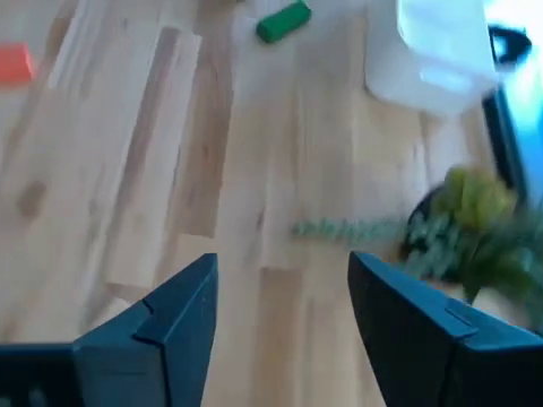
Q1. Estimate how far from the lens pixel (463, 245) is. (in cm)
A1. 30.4 centimetres.

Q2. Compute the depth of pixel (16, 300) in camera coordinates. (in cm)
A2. 26.4 centimetres.

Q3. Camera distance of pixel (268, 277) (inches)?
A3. 12.8 inches.

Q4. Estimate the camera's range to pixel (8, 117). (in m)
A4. 0.311 metres.

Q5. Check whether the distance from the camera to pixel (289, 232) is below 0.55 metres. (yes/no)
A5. Yes.

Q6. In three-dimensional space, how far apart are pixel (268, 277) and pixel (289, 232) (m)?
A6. 0.048 metres.

